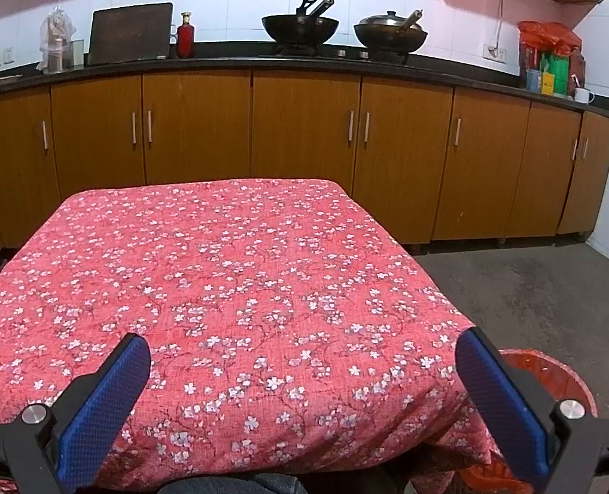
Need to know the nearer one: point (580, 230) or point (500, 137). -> point (500, 137)
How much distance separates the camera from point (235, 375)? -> 28 centimetres
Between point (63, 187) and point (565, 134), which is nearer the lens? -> point (63, 187)
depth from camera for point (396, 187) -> 139 centimetres
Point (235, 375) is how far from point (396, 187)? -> 123 centimetres
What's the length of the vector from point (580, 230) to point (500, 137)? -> 88 centimetres
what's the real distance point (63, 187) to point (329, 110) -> 104 centimetres
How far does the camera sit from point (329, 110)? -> 122 centimetres
